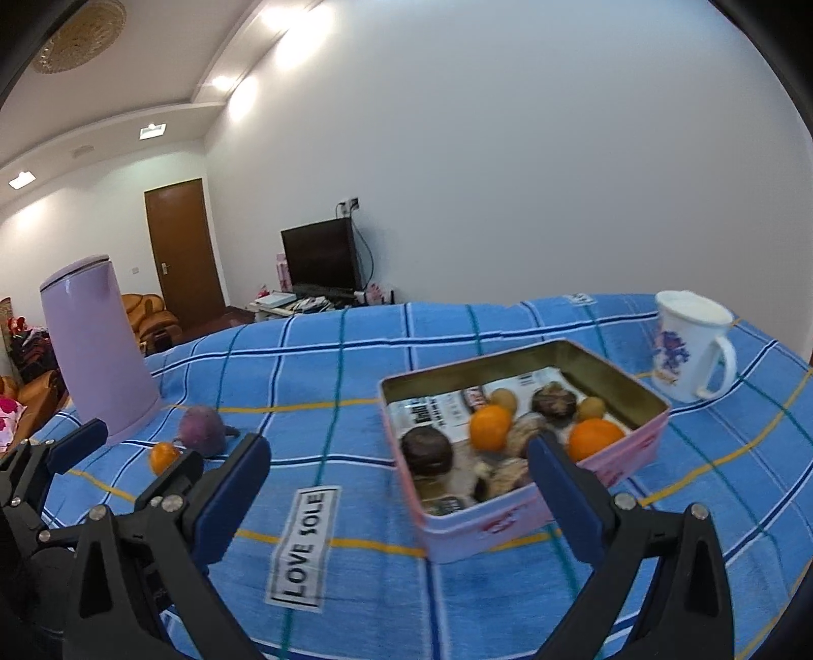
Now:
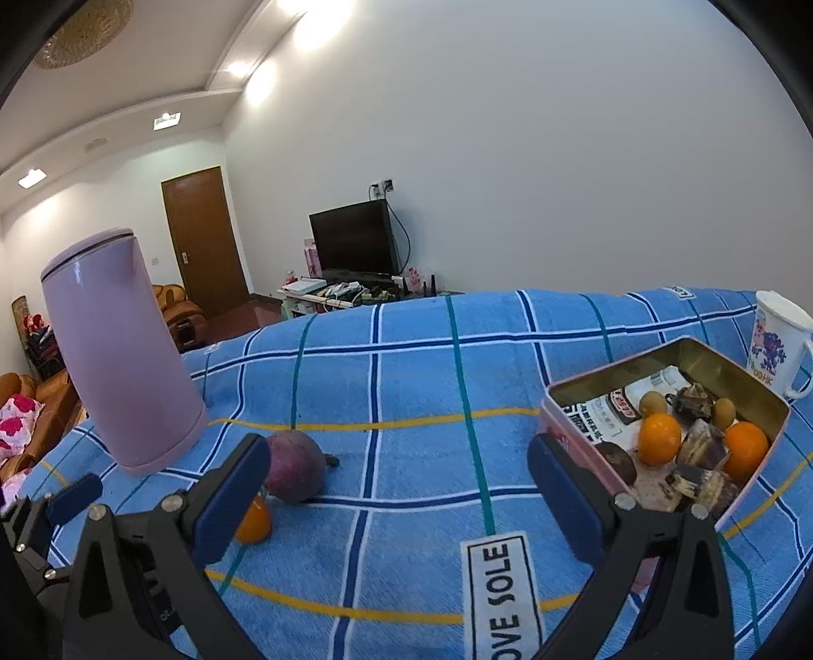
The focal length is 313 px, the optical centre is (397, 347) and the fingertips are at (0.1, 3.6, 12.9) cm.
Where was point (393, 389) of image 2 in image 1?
[288, 383]
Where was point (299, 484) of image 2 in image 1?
[202, 442]
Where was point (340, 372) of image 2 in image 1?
[253, 369]
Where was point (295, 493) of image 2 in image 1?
[200, 448]
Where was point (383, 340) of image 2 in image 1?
[287, 345]
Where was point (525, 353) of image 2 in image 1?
[397, 355]
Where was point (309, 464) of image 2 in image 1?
[212, 429]
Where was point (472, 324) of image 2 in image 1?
[357, 332]
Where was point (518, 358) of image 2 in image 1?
[391, 359]
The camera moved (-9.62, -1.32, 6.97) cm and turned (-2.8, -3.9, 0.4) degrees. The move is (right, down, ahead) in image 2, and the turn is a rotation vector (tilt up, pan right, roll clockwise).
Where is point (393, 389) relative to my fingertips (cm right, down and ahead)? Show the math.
Match in image 1: (288, 383)
Lens distortion: too large to triangulate
Depth by eye ≈ 27.5 cm
Right of the camera = (x - centre x) × depth / focal length = (393 - 397) × 27.5 / 313 = -0.4 cm
Down from the camera = (y - centre y) × depth / focal length = (389 - 347) × 27.5 / 313 = 3.7 cm
Offset = (right, down, depth) - fingertips = (-0.4, 3.7, 27.5) - (0.1, 3.6, 12.9) = (-0.5, 0.1, 14.6) cm
Would the fingertips close on that exact spot? no
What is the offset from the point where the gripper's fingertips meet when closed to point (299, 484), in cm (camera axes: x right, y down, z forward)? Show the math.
Match in image 1: (202, 442)
Lens distortion: too large to triangulate
Depth by eye ≈ 17.9 cm
Right of the camera ≈ -6.2 cm
Down from the camera ≈ 8.8 cm
Offset = (right, down, depth) - fingertips = (-6.2, 8.8, 17.9) - (0.1, 3.6, 12.9) = (-6.3, 5.2, 5.0) cm
Would the fingertips close on that exact spot? no
